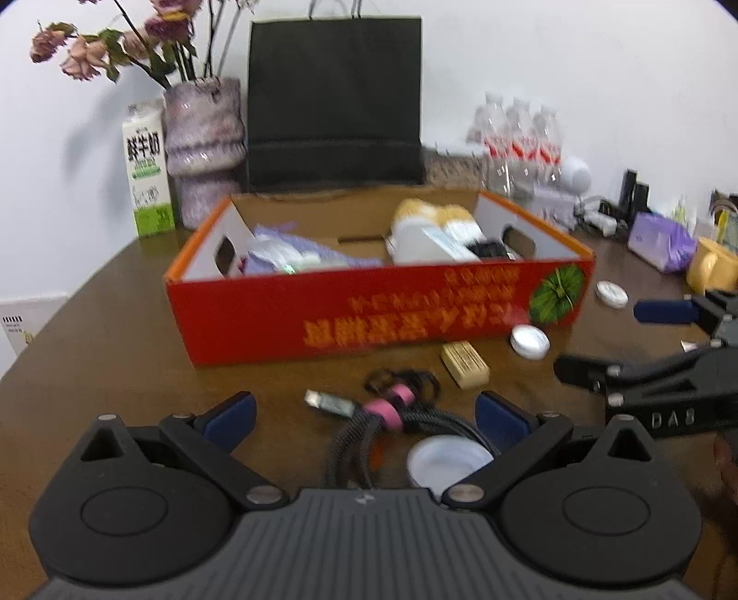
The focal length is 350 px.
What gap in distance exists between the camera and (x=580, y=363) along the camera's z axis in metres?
0.161

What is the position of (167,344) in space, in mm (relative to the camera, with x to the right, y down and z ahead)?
(-168, 29, 255)

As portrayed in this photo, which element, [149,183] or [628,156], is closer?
[149,183]

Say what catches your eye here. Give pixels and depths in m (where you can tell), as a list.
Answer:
- bundled cable (391, 416)
- white lid (449, 464): 0.149 m
- tan block (464, 363): 0.224 m

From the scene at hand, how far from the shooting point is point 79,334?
26.0 centimetres

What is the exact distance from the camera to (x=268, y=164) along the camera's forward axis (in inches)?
18.27

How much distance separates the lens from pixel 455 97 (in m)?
0.530

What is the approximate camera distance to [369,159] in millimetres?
477

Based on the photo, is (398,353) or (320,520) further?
(398,353)

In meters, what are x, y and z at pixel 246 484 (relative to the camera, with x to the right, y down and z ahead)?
(-0.025, 0.037, 0.062)

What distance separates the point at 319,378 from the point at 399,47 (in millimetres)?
457

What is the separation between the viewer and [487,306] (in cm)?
24.3

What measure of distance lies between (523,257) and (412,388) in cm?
23.3

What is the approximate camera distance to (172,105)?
0.387 m

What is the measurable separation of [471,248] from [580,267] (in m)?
0.102

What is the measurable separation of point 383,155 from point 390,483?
44.7cm

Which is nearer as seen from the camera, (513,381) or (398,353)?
(513,381)

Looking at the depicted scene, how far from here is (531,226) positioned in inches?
13.01
